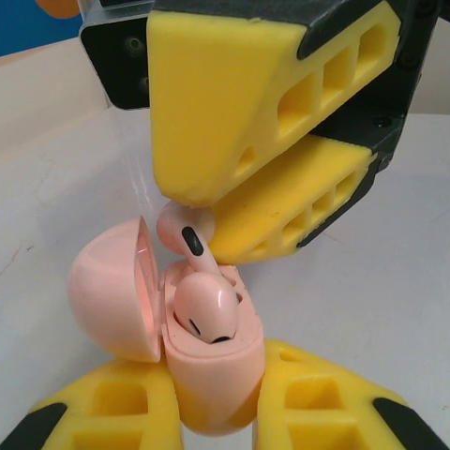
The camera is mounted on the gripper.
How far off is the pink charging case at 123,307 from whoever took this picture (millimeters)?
63
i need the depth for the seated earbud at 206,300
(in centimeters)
7
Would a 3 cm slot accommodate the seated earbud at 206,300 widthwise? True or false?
True.
